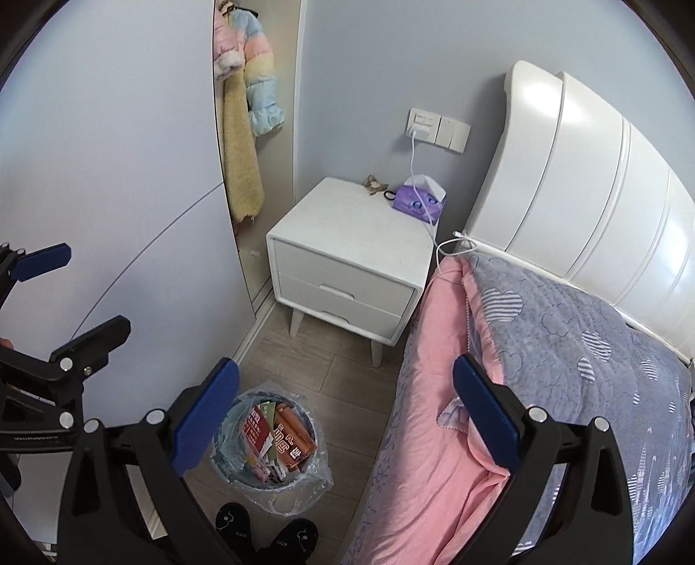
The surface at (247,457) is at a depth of 50.1 cm.
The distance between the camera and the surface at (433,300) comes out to 60.6 cm.
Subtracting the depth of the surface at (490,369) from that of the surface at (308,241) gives 20.9 cm.
